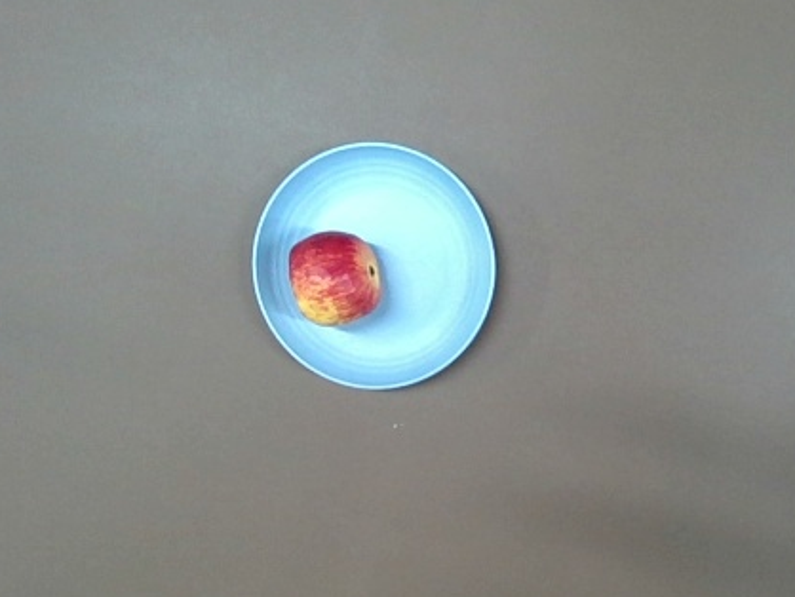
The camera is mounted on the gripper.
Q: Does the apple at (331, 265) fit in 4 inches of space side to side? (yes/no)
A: Yes
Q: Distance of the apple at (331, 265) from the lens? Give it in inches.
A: 21.7
